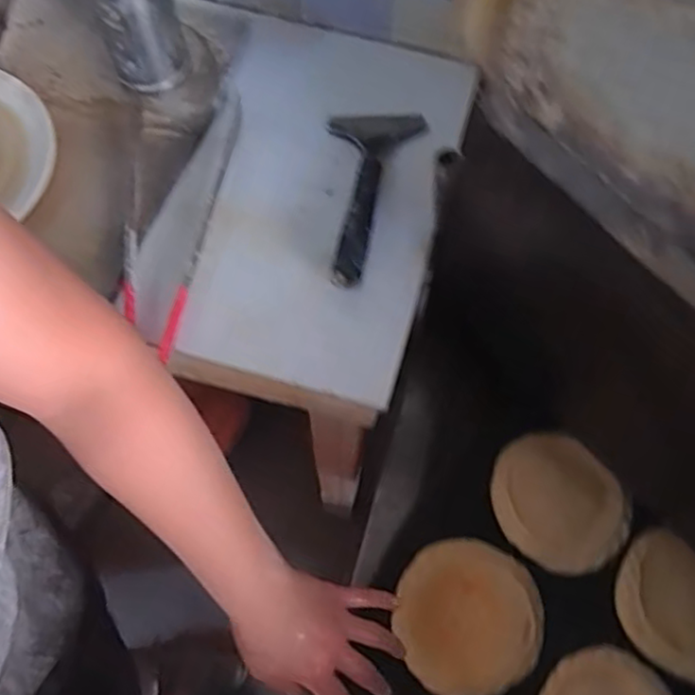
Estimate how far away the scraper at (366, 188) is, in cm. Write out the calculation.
Edge pixels: (349, 115), (354, 286)
Actual size ≈ 16.2 cm
Apparent size = √((354 - 349)² + (286 - 115)²) = 171 px
Focal length ≈ 690 px
Distance from the camera = focal length × actual size / apparent size = 690 × 16.2 / 171 = 65.4 cm
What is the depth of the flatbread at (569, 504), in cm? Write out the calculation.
Edge pixels: (560, 433), (560, 575)
Actual size ≈ 13.2 cm
Apparent size = 575 - 433 = 142 px
Distance from the camera = focal length × actual size / apparent size = 690 × 13.2 / 142 = 64.1 cm
